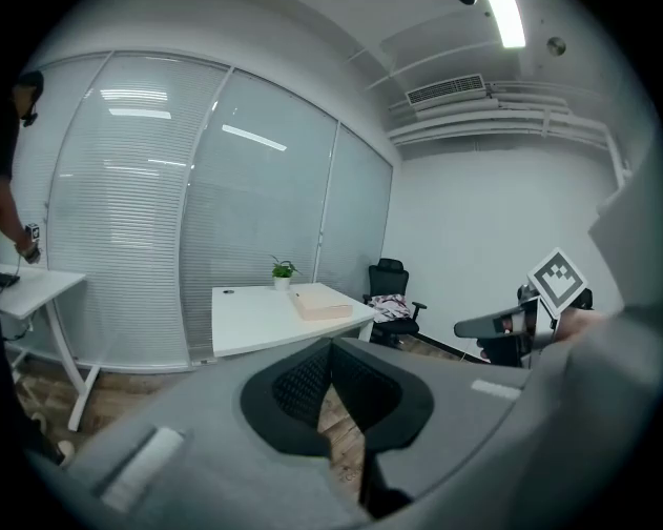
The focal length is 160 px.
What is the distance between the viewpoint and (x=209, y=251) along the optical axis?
2.947 feet

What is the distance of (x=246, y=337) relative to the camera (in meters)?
0.471

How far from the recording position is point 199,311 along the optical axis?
0.907 meters

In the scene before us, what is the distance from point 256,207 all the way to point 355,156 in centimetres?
122.0

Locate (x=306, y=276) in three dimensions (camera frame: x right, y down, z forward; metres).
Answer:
(-0.232, 0.102, 1.441)

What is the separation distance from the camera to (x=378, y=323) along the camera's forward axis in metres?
1.402

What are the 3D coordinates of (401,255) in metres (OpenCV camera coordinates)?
(0.994, -0.139, 2.127)

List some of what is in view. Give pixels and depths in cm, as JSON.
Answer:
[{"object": "folder", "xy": [320, 302], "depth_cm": 74.5}]

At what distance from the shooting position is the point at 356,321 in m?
0.752

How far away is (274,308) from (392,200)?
2.115 meters

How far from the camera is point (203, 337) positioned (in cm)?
94.2

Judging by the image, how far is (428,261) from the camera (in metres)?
1.891

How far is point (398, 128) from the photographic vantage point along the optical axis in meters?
1.659

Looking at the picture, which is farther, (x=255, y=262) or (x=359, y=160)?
(x=359, y=160)

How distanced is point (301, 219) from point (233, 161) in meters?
0.672

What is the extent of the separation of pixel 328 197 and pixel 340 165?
1.246ft

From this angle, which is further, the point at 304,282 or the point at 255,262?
the point at 304,282

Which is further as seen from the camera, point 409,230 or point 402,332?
point 409,230
